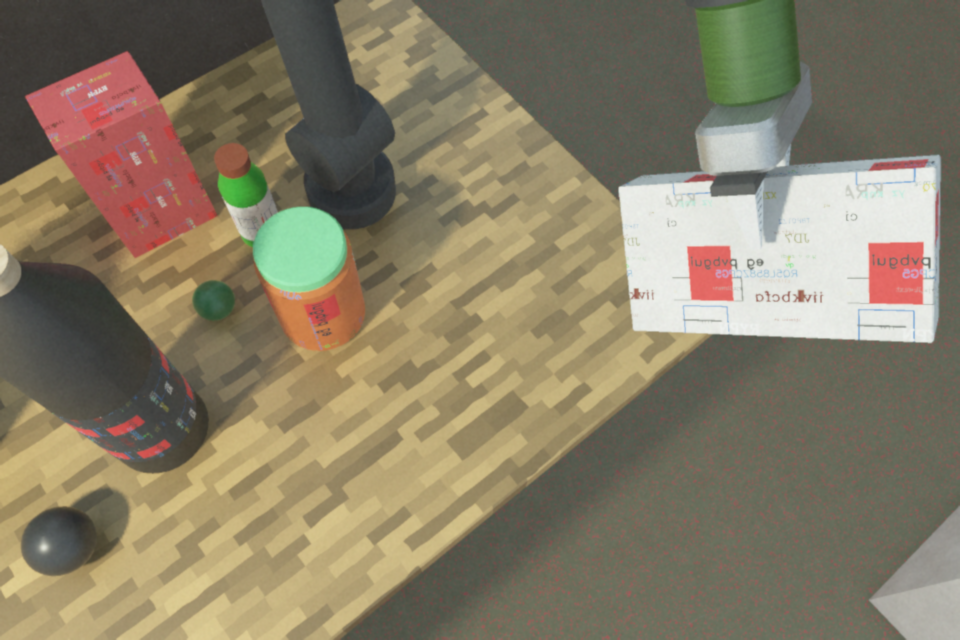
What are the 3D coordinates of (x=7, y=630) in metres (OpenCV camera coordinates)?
(-0.393, 0.258, 0.667)

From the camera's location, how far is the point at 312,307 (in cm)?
69.1

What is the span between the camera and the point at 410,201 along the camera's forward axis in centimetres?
85.8

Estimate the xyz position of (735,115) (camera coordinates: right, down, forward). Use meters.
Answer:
(0.126, -0.101, 0.396)

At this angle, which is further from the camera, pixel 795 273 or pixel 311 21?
pixel 311 21

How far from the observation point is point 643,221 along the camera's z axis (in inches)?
18.82

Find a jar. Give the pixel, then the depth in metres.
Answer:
[310, 277], 0.662 metres

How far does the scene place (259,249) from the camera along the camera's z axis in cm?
67.2

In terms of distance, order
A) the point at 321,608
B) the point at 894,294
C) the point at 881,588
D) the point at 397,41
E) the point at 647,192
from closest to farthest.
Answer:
the point at 894,294 < the point at 647,192 < the point at 321,608 < the point at 397,41 < the point at 881,588

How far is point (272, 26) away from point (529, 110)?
4.244 feet

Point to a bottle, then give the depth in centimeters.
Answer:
[244, 190], 74.2 centimeters

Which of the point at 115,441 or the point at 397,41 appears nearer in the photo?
the point at 115,441

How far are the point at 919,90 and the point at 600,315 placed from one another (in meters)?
1.563

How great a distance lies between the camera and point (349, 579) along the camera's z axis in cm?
69.1

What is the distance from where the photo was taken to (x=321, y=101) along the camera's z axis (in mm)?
695

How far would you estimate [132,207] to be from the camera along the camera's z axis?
0.759 meters

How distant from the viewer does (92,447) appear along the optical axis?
2.411 ft

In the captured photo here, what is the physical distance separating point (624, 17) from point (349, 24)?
1.233 m

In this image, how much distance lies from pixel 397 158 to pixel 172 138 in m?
0.246
